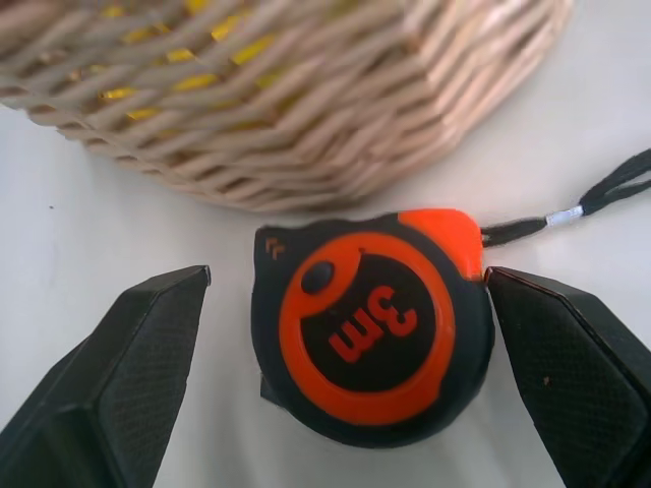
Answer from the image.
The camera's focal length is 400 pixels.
<question>width of the orange-black tape measure, in centimetres? Leave out the unit.</question>
<answer>5.9</answer>
<question>How far is the orange-black tape measure from me, looking through this camera, in centimetres? Leave out the unit.</question>
<answer>9.2</answer>
